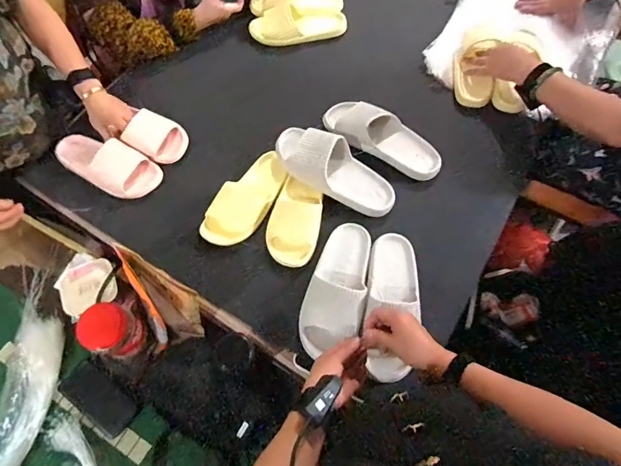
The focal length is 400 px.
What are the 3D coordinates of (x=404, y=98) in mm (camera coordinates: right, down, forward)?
(241, -344, 1023)

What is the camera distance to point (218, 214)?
80.8 cm

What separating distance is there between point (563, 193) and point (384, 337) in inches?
27.33

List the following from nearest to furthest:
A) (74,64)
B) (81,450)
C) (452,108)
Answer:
(81,450) → (74,64) → (452,108)

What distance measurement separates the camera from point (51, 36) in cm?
81.6

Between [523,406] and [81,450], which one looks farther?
[81,450]

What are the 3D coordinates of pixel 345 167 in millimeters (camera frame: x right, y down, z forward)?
(75, -139, 849)

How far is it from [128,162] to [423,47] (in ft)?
2.483

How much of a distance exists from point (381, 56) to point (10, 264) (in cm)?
101.6

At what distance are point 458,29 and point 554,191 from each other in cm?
47.1

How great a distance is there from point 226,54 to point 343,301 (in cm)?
73.2

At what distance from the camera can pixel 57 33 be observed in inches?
32.33

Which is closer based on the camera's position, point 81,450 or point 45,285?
point 81,450

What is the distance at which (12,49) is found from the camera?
79.3 centimetres

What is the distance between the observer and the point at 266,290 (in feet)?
2.713

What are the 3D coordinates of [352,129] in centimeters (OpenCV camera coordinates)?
(9.5, -23.3, 90.2)

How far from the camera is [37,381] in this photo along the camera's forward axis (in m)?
0.783

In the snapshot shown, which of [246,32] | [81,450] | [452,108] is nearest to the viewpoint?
[81,450]

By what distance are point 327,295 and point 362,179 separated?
272 millimetres

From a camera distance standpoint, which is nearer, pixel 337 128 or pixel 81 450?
pixel 81 450

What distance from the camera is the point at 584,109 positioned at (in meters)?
0.821

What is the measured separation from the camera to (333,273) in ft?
2.496

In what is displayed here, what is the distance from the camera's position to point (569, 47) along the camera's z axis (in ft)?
3.271
